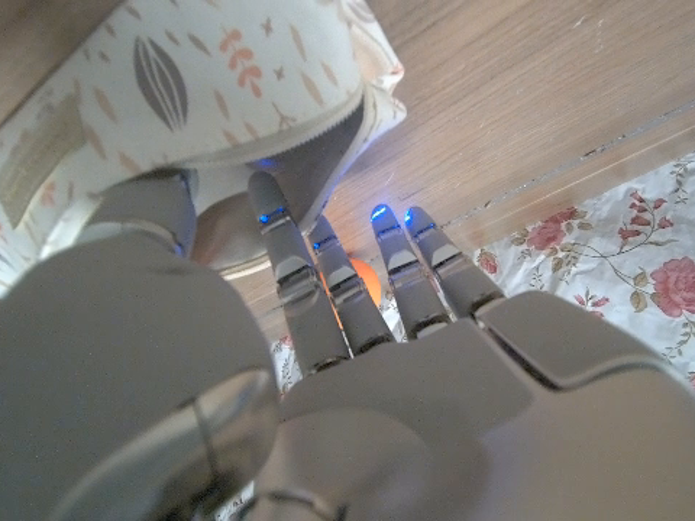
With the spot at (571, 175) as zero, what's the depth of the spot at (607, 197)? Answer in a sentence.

The camera's distance to the spot at (607, 197) is greater than its distance to the spot at (571, 175) by 6.1 inches.

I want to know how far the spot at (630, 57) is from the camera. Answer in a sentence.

The depth of the spot at (630, 57) is 7.6 inches.

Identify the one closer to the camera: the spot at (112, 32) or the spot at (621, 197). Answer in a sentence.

Of the two, the spot at (112, 32) and the spot at (621, 197), the one nearest the camera is the spot at (112, 32).

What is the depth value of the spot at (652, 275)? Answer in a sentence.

The camera sees the spot at (652, 275) at a depth of 18.2 inches.

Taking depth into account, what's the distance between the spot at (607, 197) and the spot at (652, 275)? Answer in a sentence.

distance from the spot at (607, 197) to the spot at (652, 275) is roughly 5.6 inches

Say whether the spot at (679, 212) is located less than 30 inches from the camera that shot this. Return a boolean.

true

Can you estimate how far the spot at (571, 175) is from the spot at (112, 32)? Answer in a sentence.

The distance from the spot at (112, 32) to the spot at (571, 175) is 17.4 inches.

